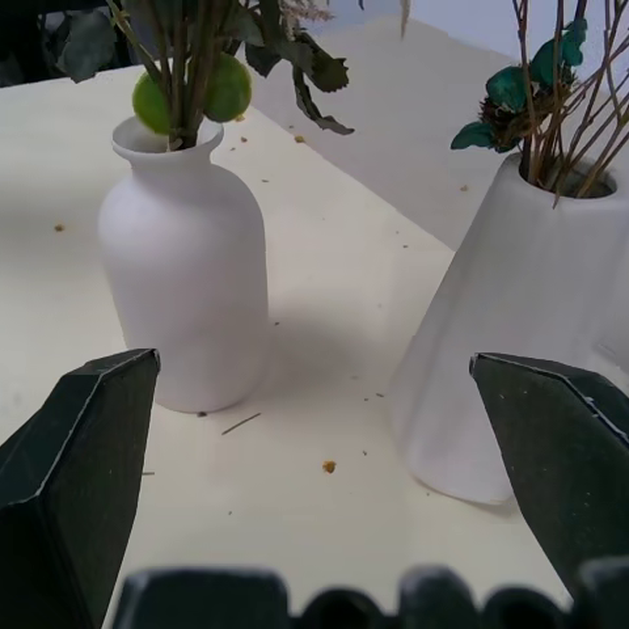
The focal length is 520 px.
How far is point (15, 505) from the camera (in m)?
0.057
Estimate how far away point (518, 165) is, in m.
0.175
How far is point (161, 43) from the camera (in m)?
0.179
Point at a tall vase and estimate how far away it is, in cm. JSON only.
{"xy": [526, 287], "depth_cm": 17.0}
